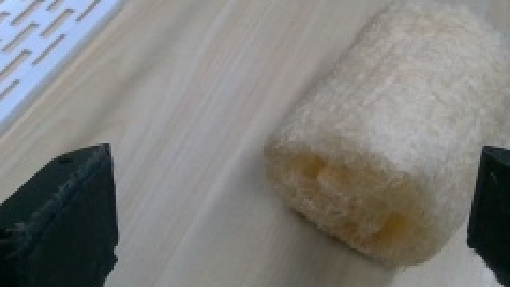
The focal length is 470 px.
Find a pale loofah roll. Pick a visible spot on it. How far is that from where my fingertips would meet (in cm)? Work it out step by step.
Where the fingertips would meet: pixel (292, 172), depth ≈ 11.4 cm
Pale loofah roll: pixel (373, 146), depth ≈ 12.0 cm
Forward = object depth - fingertip depth = 12.0 - 11.4 = 0.6 cm
Right of the fingertips ≈ 2.2 cm
Down from the fingertips ≈ -0.6 cm
Straight-line distance = √(forward² + right² + down²) = √(0.6² + 2.2² + (-0.6)²) = 2.4 cm
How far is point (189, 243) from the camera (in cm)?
17.0
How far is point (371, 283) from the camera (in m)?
0.164
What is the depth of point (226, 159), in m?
0.190
